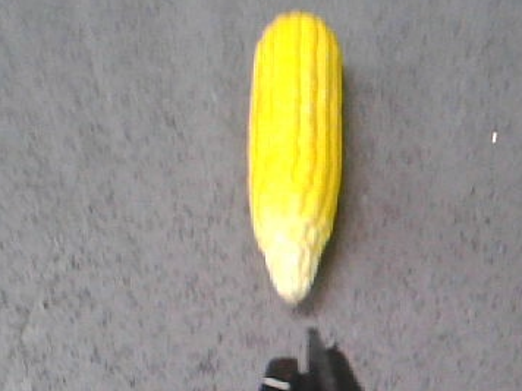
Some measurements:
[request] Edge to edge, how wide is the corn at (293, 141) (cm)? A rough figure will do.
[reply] roughly 4 centimeters
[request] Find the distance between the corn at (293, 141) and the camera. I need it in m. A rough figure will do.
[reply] roughly 0.34 meters
